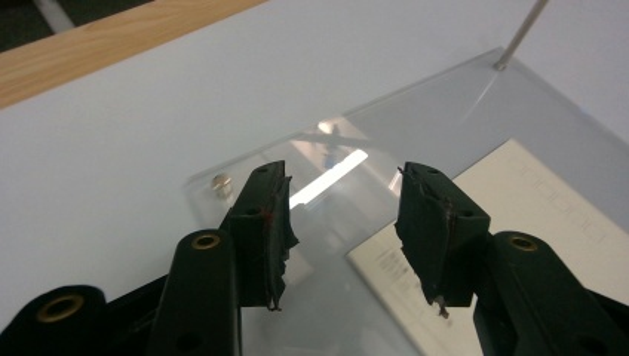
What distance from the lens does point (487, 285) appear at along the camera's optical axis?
2.78 inches

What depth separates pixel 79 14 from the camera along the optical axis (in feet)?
4.11

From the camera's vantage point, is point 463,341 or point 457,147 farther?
point 457,147

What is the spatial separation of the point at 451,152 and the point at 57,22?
1.51 meters

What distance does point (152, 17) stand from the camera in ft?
0.92

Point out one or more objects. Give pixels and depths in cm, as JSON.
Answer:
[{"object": "sheet", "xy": [462, 111], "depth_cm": 21.8}, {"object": "corner screw", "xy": [221, 184], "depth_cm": 17.4}, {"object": "card", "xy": [536, 223], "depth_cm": 17.6}]

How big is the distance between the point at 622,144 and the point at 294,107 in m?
0.22

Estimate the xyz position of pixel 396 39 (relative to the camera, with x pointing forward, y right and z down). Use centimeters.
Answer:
(25.5, 6.5, -11.1)

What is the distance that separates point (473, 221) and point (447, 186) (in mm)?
17

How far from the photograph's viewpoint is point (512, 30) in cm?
27.4

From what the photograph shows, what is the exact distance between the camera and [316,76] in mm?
226

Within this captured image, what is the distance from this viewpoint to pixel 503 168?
195mm

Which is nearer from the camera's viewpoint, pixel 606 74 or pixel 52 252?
pixel 52 252

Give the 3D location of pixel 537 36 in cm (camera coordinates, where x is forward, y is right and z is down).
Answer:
(27.2, 19.0, -12.1)

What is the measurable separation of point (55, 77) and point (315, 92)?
193 millimetres

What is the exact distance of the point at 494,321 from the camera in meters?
0.07

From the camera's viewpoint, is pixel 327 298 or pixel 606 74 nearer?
pixel 327 298

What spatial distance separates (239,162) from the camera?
0.18 meters
